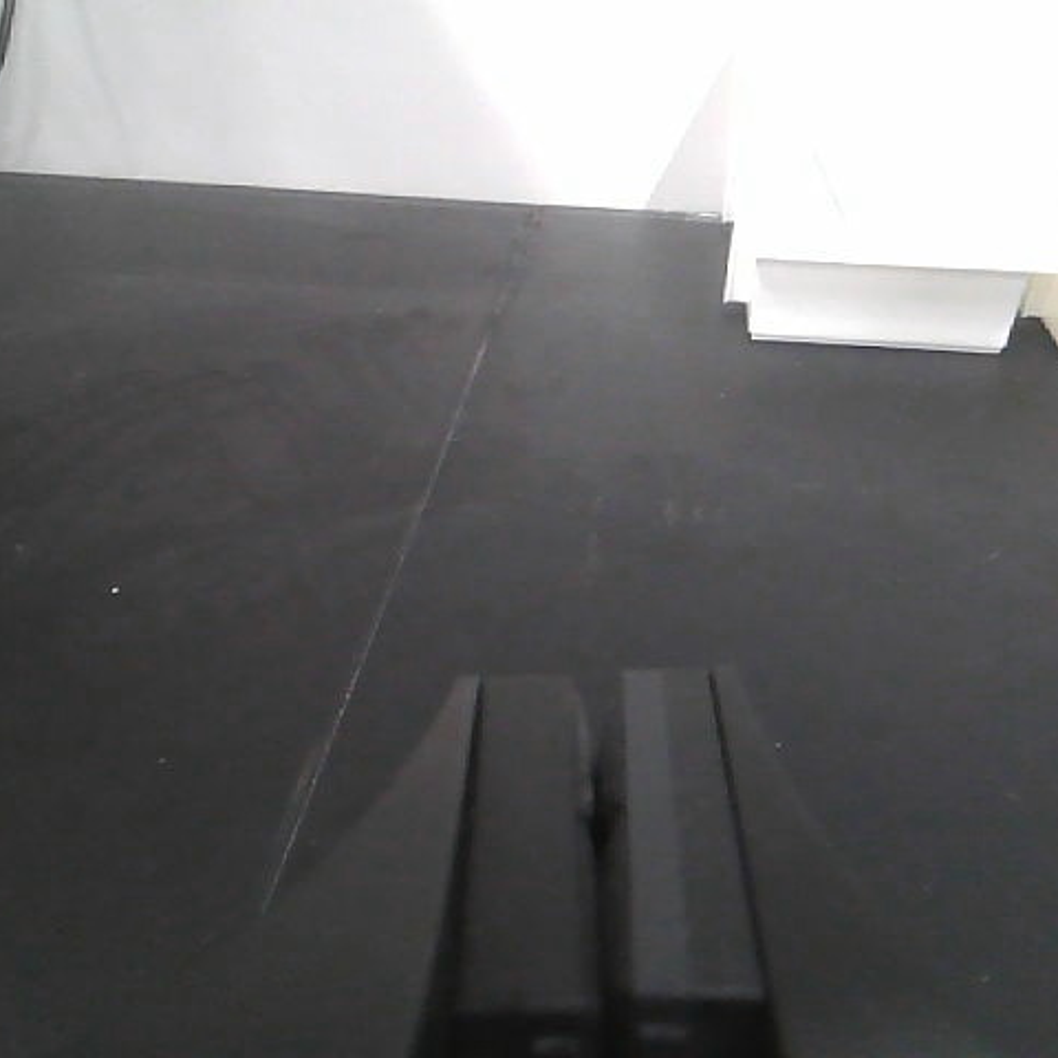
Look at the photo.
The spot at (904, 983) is 17.8cm above the table.
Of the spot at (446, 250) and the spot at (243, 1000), the spot at (446, 250) is lower.
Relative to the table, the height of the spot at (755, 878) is 17.5cm.
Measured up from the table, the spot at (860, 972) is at 17.8cm.
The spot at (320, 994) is 18.0cm above the table.
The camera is 24.2cm above the table.
